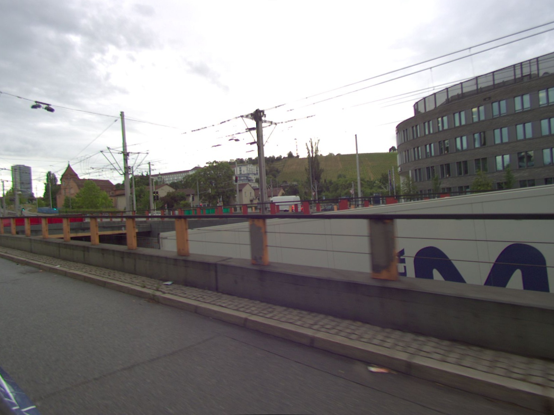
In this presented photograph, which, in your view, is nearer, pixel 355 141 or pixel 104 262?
pixel 104 262

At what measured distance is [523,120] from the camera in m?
45.1

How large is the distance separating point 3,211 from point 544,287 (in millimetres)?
99650

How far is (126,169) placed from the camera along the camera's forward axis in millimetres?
36932

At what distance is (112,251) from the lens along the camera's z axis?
2818cm

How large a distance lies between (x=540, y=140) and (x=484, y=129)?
6840 mm

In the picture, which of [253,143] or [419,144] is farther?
[419,144]

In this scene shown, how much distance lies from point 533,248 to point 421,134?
58481 mm

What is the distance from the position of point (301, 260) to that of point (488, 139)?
52.0 meters

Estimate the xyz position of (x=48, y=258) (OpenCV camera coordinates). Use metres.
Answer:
(-7.25, 1.59, 10.92)

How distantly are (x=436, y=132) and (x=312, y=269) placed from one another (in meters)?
55.8

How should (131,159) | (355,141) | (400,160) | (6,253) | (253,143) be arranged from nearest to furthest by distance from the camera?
1. (6,253)
2. (253,143)
3. (131,159)
4. (355,141)
5. (400,160)

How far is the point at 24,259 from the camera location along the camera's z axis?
12.8 metres

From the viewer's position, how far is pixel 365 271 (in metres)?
5.75

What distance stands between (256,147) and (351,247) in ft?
61.0

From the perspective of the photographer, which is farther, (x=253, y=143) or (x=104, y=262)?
(x=253, y=143)

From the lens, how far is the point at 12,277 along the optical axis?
10717 mm

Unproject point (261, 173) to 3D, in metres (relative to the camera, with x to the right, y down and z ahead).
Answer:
(-1.09, -2.30, 23.91)

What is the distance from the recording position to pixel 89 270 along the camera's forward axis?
29.4 feet

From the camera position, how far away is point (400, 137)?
63.4 m

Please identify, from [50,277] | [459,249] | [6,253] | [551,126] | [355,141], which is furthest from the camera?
[355,141]

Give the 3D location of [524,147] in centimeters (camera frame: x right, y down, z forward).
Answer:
(3222, -765, 4525)

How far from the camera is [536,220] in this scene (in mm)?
4312
